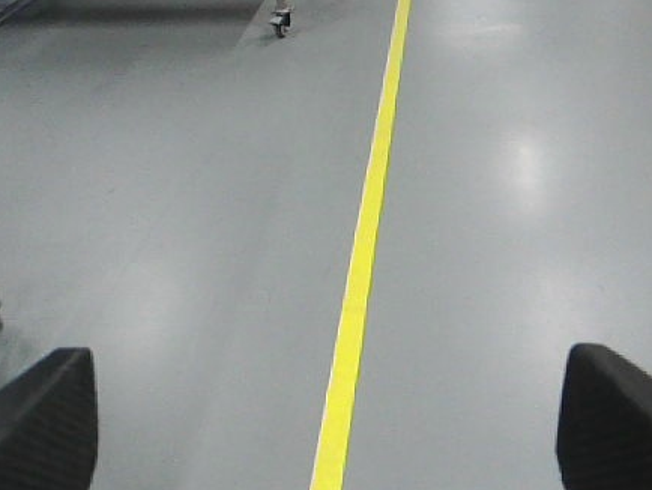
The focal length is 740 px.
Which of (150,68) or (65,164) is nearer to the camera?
(65,164)

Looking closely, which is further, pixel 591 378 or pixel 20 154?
pixel 20 154

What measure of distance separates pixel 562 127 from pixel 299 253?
0.791 meters

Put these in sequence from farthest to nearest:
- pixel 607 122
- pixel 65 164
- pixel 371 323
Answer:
pixel 65 164
pixel 607 122
pixel 371 323

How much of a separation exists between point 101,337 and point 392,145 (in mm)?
892

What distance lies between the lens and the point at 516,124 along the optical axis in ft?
6.675

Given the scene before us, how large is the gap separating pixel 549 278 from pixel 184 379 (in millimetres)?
798

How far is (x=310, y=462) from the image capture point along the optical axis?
3.850 feet

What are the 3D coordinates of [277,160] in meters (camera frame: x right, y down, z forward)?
(-0.155, -0.271, 2.352)

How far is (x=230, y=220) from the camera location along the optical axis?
210.6 cm

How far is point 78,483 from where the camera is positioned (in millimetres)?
117

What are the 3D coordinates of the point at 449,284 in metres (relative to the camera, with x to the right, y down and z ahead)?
(0.251, 0.080, 1.501)

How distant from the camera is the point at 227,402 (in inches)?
61.61

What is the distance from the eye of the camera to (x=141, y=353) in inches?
66.96

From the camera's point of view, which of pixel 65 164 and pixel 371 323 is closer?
pixel 371 323

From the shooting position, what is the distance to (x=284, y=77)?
9.387 ft

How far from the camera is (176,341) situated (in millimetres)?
1723

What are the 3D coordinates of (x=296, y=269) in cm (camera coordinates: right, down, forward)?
(-7.4, 6.3, 190.1)

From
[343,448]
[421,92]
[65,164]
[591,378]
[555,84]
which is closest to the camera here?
[591,378]

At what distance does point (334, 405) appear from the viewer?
1268 mm

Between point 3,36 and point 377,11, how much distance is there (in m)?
1.765

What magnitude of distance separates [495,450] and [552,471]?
0.285ft

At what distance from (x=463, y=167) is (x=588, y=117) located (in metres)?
0.433
